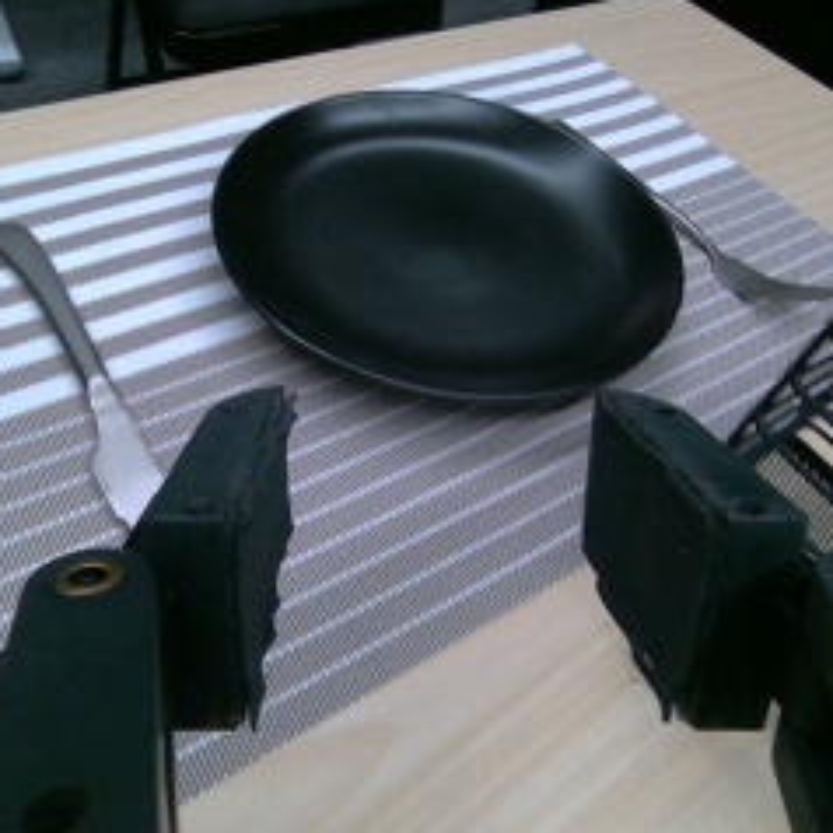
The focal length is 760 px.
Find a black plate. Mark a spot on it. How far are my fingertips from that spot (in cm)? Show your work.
Where the fingertips would meet: at (442, 463), depth ~ 11.4 cm
Black plate: at (442, 239), depth ~ 36.1 cm
Forward = object depth - fingertip depth = 36.1 - 11.4 = 24.7 cm
Right of the fingertips ~ 2.1 cm
Down from the fingertips ~ -9.0 cm
Straight-line distance = sqrt(forward**2 + right**2 + down**2) = sqrt(24.7**2 + 2.1**2 + (-9.0)**2) = 26.4 cm
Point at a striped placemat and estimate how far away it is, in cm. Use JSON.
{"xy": [407, 519], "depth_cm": 27.5}
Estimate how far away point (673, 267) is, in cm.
33.7
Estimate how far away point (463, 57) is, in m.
0.488
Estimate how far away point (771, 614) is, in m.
0.074
